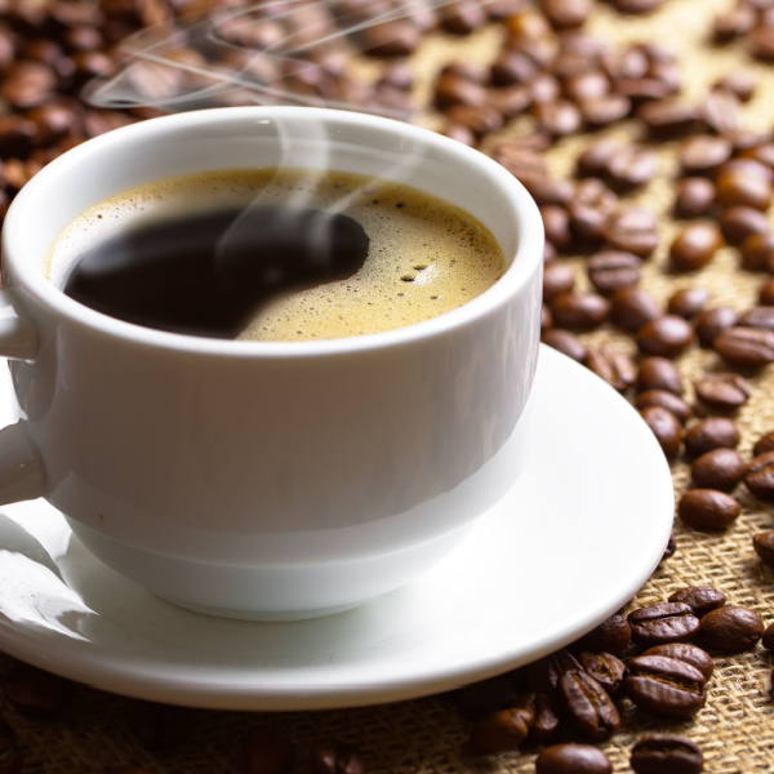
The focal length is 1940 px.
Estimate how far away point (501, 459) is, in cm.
30.5
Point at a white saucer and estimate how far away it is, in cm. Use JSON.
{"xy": [332, 657], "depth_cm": 30.1}
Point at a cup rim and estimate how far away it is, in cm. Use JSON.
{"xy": [217, 346], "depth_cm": 27.8}
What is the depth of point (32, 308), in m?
0.292
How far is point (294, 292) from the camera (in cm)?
32.0
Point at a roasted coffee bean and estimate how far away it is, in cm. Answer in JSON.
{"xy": [664, 686], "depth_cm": 31.5}
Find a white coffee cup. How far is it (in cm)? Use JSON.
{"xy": [230, 412], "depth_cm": 28.1}
